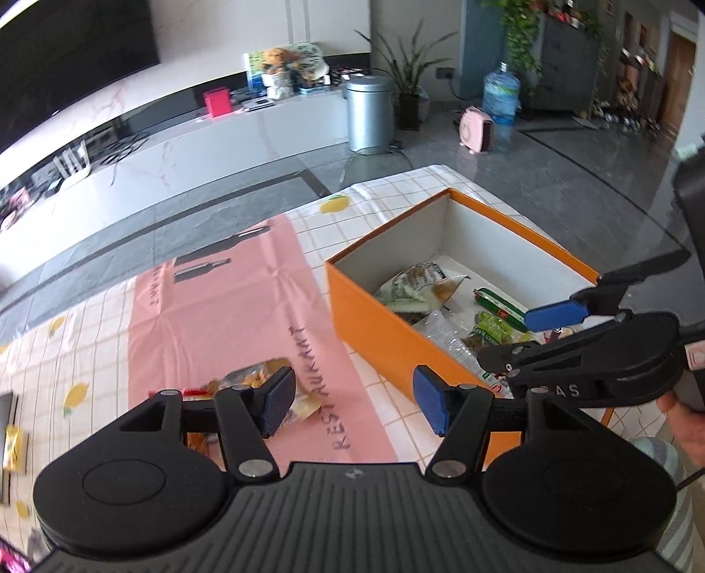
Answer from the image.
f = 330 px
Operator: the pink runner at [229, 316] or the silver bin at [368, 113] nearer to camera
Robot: The pink runner
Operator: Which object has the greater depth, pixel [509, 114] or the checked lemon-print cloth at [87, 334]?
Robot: Pixel [509, 114]
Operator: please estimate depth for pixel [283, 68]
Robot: About 53.6 inches
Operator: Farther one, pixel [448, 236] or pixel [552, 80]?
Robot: Pixel [552, 80]
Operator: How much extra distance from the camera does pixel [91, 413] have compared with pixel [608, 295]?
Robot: About 5.8 inches
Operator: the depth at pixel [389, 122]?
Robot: About 59.2 inches
